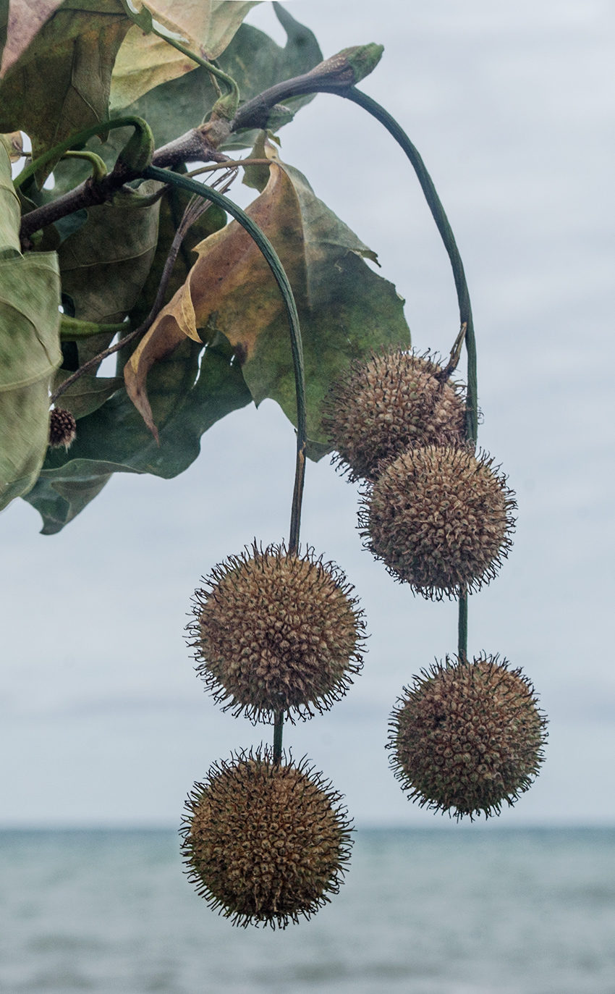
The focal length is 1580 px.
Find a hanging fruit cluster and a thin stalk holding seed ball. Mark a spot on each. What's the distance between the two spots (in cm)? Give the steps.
Hanging fruit cluster: pixel (439, 559), depth ≈ 27.4 cm
Thin stalk holding seed ball: pixel (297, 350), depth ≈ 27.0 cm
Difference across the image ≈ 4.3 cm
Depth difference = 27.4 - 27.0 = 0.4 cm
Distance = √(difference across the image² + depth difference²) = √(4.3² + 0.4²) = 4.3 cm
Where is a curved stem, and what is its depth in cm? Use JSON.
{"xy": [456, 274], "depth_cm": 28.8}
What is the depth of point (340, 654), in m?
0.261
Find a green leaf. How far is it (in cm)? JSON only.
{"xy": [258, 304], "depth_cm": 31.0}
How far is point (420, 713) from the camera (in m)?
0.278
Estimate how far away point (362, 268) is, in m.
0.310
